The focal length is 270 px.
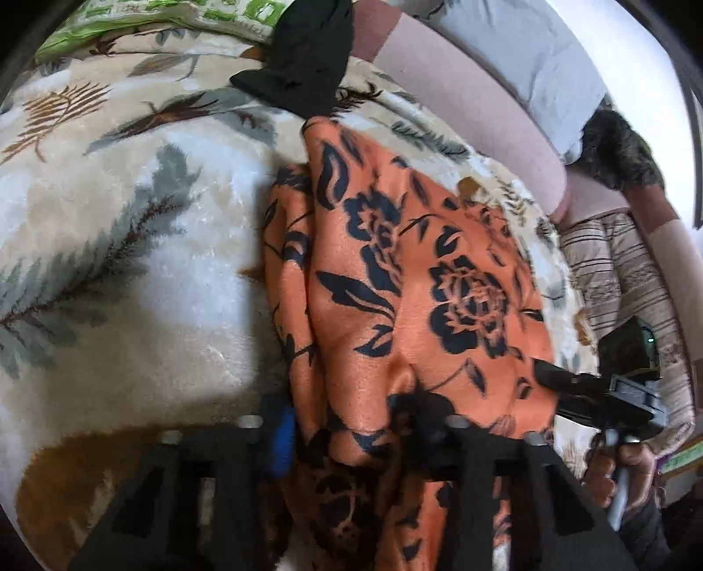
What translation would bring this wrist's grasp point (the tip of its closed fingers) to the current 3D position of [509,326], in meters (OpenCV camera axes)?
(0.104, -0.019, 0.022)

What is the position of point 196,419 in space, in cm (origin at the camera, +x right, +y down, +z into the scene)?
(-6.0, 4.6, 8.5)

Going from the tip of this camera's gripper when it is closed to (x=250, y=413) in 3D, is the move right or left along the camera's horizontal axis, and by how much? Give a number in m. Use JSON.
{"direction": "left", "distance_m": 0.041}

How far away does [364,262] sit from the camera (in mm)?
103

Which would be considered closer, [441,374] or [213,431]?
[213,431]

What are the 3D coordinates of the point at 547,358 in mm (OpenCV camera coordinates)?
(161, 47, 173)

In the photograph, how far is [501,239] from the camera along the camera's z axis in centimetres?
20.5

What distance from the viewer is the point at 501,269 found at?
175 millimetres

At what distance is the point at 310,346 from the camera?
9.7 centimetres

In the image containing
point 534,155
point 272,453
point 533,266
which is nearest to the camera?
point 272,453

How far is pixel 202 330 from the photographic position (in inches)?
3.94

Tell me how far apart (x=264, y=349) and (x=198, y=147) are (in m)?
0.112

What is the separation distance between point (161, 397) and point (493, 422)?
15.2cm

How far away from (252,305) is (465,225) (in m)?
0.148

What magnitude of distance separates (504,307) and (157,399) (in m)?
0.194

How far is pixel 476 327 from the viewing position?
12.9 cm

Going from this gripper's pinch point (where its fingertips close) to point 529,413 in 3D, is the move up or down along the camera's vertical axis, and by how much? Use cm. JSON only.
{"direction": "down", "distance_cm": 3.4}

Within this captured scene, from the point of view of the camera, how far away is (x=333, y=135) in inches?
4.63

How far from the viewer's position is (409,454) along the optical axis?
8.1cm

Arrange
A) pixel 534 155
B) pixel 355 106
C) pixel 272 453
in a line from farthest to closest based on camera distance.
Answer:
pixel 534 155
pixel 355 106
pixel 272 453

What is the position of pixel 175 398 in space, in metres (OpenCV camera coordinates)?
(-0.068, 0.038, 0.083)

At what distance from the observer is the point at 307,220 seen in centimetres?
11.3

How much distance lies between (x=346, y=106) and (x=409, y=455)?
372mm

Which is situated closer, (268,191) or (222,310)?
(222,310)

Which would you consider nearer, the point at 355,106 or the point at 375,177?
the point at 375,177

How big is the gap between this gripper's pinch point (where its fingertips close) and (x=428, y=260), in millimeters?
70

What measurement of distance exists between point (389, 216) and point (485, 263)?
0.081m
